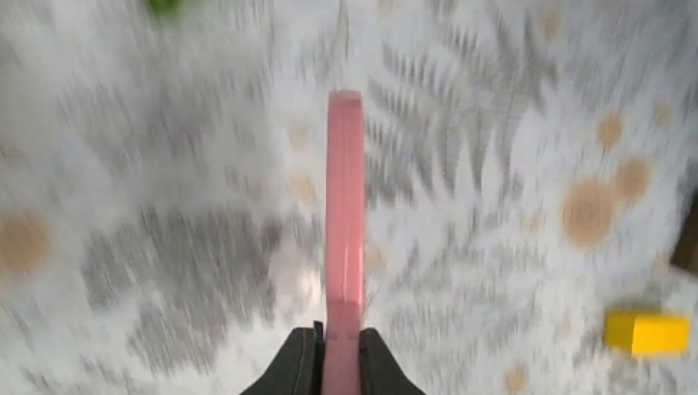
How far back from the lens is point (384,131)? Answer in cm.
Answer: 35.1 cm
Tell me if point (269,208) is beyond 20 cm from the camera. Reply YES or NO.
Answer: YES
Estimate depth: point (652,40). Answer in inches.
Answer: 16.3 in
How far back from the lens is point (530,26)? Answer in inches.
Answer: 15.0 in
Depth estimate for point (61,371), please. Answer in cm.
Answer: 29.7 cm
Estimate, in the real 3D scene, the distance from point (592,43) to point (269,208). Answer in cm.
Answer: 23.1 cm
